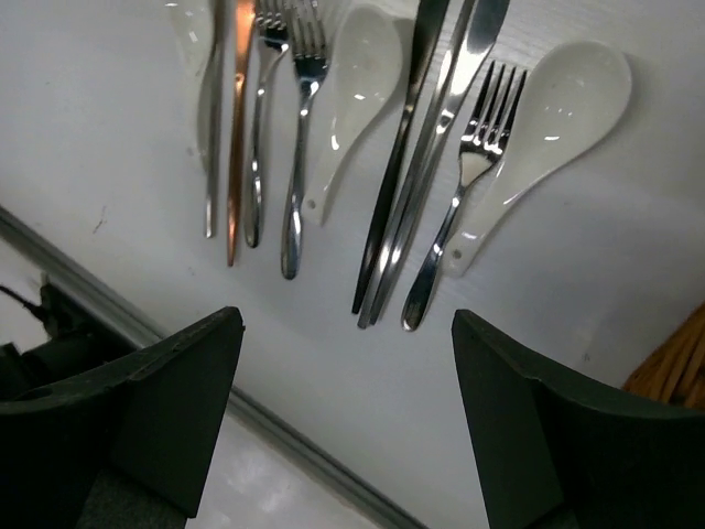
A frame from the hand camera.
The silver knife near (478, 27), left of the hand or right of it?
Right
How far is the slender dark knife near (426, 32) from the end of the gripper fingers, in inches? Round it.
6 in
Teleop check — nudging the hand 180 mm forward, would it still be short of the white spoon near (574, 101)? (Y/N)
N
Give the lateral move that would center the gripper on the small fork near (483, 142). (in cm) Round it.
7 cm to the right
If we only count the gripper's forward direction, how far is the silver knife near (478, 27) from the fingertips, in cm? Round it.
14 cm
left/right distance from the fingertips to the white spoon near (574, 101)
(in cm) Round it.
10 cm to the right
